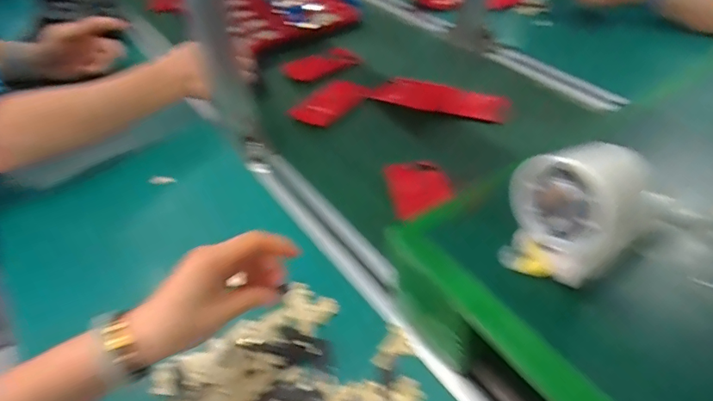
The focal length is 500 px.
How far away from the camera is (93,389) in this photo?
33.9 cm

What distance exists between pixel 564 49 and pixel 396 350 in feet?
2.285

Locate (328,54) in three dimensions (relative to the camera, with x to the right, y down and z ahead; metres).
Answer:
(-0.048, -0.248, 0.844)

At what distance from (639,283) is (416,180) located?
0.309 m

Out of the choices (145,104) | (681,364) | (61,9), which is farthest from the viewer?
(61,9)

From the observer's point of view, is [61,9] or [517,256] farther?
[61,9]

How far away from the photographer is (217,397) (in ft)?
1.391

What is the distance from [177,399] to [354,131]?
424mm

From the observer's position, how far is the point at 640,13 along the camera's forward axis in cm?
81.8

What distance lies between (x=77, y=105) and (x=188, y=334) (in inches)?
17.34

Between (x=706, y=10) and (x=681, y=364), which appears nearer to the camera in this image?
(x=681, y=364)

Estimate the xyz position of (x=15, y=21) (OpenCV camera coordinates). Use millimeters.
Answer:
(-986, -517, 1436)

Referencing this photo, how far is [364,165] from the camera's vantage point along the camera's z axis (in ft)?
2.449

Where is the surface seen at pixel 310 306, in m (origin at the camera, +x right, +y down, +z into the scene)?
(-0.045, 0.103, 0.483)

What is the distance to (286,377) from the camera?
43.0cm

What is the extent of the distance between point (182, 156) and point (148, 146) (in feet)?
0.183

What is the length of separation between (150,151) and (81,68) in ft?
0.777

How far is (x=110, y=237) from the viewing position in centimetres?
85.1

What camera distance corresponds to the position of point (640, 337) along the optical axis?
321 millimetres

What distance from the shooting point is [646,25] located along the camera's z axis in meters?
0.822

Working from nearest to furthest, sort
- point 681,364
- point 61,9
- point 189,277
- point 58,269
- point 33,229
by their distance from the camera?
point 681,364 → point 189,277 → point 33,229 → point 58,269 → point 61,9

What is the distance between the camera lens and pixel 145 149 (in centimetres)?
74.2
